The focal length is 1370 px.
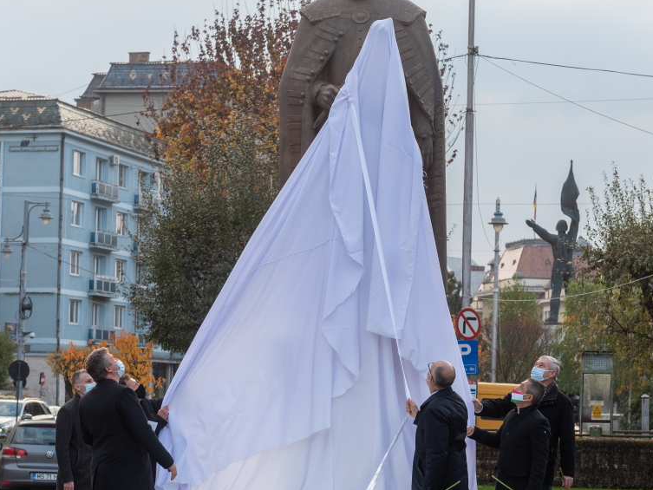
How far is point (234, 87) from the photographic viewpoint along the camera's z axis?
125ft

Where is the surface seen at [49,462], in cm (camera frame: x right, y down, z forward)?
(-461, 363, 2303)

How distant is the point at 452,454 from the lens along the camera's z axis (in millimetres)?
9230

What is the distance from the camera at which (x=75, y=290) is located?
76.9 meters

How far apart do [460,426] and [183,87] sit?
32.7 metres

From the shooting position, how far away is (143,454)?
31.6 ft

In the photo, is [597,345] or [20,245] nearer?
[597,345]

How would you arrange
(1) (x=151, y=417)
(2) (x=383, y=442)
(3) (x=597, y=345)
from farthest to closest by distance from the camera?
1. (3) (x=597, y=345)
2. (1) (x=151, y=417)
3. (2) (x=383, y=442)

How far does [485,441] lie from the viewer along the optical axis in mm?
10595

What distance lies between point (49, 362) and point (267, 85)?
34.4m

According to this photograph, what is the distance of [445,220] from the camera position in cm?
1221

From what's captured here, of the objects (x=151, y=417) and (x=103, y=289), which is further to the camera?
(x=103, y=289)

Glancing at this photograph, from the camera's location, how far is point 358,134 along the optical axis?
10.2 m

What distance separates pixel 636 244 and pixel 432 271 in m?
19.3

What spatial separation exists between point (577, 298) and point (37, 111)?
3192cm

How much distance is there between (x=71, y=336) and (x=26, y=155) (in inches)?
411

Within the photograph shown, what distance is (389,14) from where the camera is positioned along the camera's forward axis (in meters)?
12.3

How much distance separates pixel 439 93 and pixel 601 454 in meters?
18.9

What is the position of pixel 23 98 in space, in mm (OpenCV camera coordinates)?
(-17518, -8493, 79666)

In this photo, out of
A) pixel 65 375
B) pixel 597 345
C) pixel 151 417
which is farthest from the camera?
pixel 65 375

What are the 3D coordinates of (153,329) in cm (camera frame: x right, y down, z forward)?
(-417, 204, 3313)

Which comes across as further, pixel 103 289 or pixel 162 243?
pixel 103 289

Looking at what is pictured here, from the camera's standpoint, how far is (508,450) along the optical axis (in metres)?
10.5
